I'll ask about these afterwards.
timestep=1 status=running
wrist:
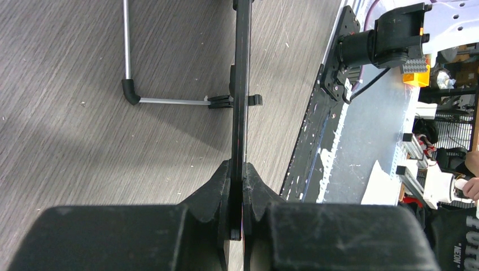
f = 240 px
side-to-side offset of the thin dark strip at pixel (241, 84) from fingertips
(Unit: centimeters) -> right by 0.3
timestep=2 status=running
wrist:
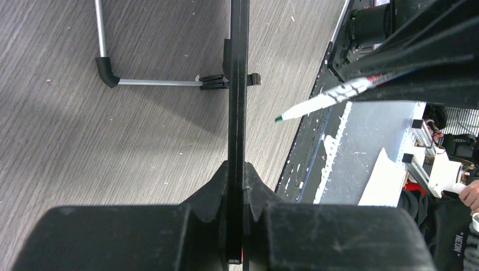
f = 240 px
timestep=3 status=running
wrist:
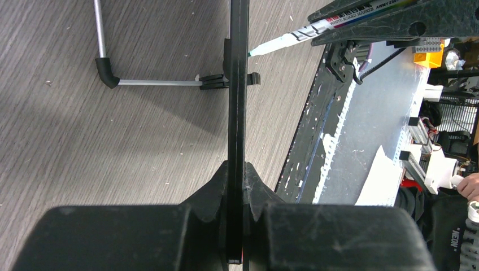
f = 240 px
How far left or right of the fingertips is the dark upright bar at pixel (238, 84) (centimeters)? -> right by 0.2
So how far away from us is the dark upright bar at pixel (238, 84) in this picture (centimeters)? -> 7.8
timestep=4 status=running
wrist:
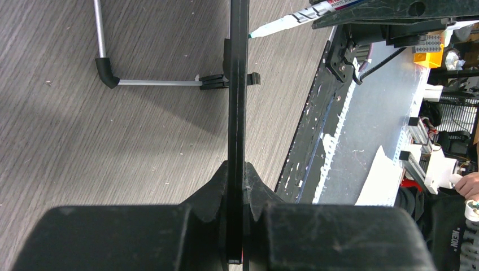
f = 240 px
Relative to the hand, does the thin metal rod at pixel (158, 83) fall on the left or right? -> left
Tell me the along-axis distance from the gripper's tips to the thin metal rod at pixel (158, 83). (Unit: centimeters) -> 11.2
